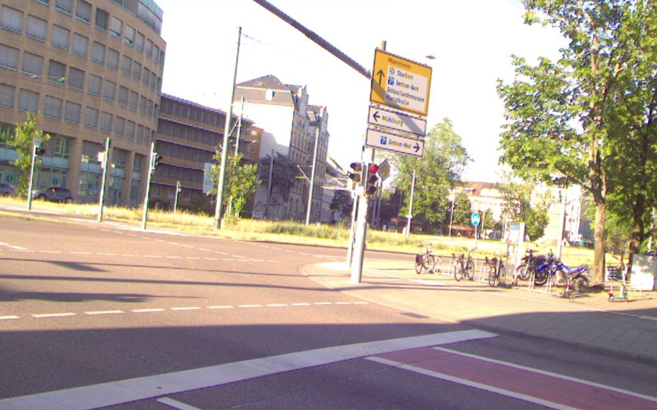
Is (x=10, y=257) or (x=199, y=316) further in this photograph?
(x=10, y=257)

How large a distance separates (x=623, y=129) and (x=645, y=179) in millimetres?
3975

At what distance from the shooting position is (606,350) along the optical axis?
1072cm

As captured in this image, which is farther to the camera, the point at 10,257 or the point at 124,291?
the point at 10,257

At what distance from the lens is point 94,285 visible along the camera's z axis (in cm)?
1062

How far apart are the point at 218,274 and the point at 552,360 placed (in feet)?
26.8

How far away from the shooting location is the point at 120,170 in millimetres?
81169

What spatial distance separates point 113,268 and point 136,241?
839cm

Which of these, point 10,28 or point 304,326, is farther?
point 10,28

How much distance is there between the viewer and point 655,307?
2092 centimetres

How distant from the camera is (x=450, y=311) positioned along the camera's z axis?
539 inches

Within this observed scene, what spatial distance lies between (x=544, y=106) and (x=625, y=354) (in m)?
15.8

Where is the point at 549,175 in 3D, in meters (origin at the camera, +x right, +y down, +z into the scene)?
(9.16, -1.16, 26.34)

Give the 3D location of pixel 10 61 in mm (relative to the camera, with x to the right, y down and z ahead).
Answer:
(-30336, -13135, 63768)

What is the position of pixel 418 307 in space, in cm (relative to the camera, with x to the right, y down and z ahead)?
(193, 213, 1373)

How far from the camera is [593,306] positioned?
64.3ft

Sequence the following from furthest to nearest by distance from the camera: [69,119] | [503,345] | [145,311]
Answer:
1. [69,119]
2. [503,345]
3. [145,311]

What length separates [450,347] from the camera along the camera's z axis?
9299 mm

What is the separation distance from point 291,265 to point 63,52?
57.3m

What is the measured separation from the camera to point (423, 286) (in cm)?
1879

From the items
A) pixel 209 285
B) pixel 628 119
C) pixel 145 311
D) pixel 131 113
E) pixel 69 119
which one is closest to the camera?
pixel 145 311

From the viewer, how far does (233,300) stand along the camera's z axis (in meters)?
11.0

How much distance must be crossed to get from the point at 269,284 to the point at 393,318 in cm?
384
